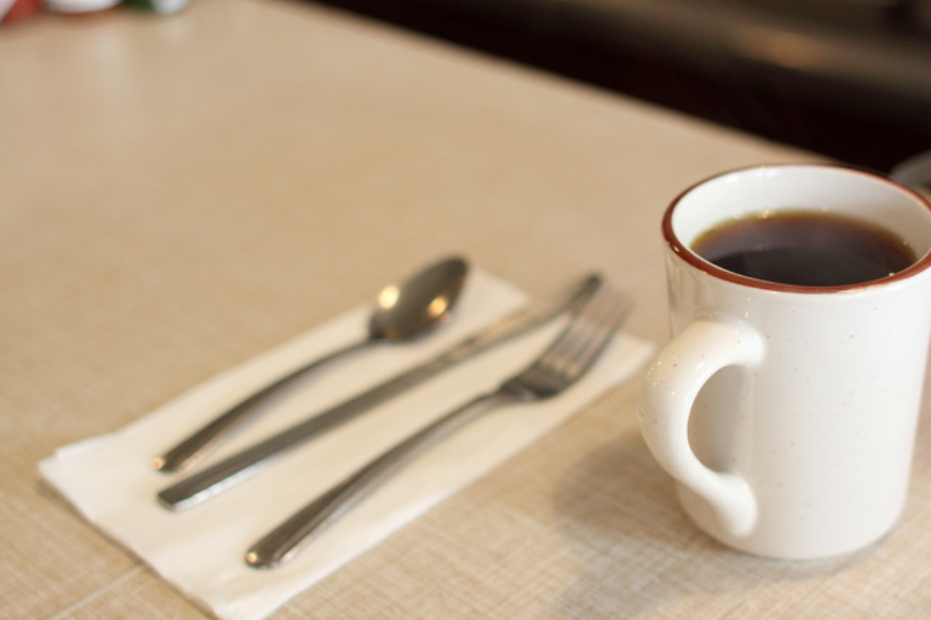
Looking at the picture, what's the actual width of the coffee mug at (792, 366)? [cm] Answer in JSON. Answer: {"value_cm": 7}
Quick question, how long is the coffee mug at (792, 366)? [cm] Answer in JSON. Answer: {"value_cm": 11}
